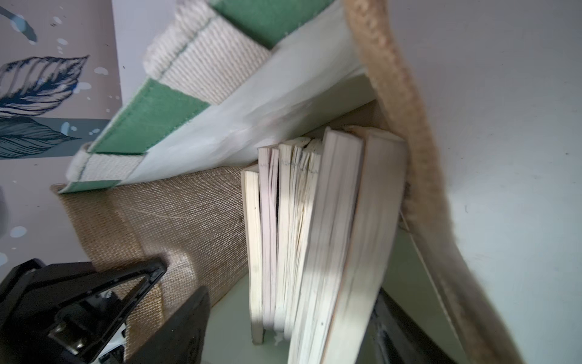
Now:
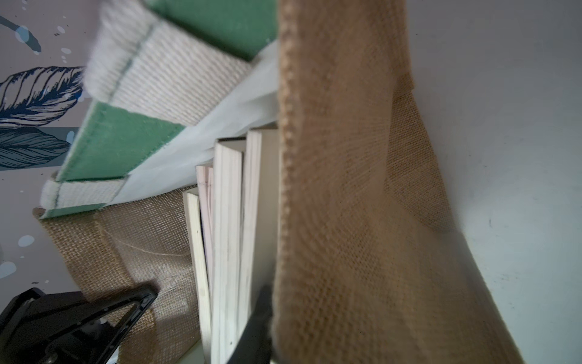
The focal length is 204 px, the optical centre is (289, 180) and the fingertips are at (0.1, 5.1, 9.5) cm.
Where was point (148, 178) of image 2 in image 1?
[162, 158]
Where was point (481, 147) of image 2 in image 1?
[458, 141]
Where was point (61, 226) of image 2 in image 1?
[77, 200]
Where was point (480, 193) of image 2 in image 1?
[457, 182]
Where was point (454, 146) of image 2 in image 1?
[436, 140]
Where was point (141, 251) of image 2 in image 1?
[151, 225]
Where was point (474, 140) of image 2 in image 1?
[452, 134]
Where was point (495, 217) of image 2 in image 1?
[471, 204]
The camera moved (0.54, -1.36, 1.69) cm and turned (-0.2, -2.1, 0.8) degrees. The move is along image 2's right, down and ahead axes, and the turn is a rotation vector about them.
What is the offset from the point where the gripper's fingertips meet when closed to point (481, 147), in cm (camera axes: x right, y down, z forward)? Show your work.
Same point in image 1: (458, 141)
Lens distortion: small
Corrected for the turn = (458, 141) rotated by (0.2, 2.1, -0.8) degrees = (471, 137)
Parallax in x = 471 - 481 = -10 px
Pixels from centre = 471 - 289 = 182 px
Depth = (focal length * move right - pixels from centre * move ahead) / parallax = (204 * 0.54 - 182 * 1.69) / (-10) = (110.16 - 307.58) / (-10) = -197.42 / (-10) = 19.7 cm
Right of the camera ~ 18.6 cm
Down from the camera ~ -2.9 cm
From the fingertips = (right, down, depth) - fingertips = (18.6, -2.9, 19.7) - (0.1, 5.1, 9.5) = (18.5, -8.0, 10.2) cm
Between the fingers? no
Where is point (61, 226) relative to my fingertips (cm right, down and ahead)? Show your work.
Same point in image 1: (77, 200)
Lens distortion: small
Corrected for the turn = (77, 200) rotated by (0.2, 2.1, -0.8) degrees = (92, 201)
Parallax in x = 92 - 61 = 31 px
Pixels from centre = 92 - 289 = -197 px
Depth = (focal length * move right - pixels from centre * move ahead) / parallax = (204 * 0.54 - (-197) * 1.69) / 31 = (110.16 - (-332.93)) / 31 = 443.09 / 31 = 14.3 cm
Right of the camera ~ -16.0 cm
Down from the camera ~ 3.0 cm
From the fingertips = (right, down, depth) - fingertips = (-16.0, 3.0, 14.3) - (0.1, 5.1, 9.5) = (-16.1, -2.1, 4.8) cm
Between the fingers? no
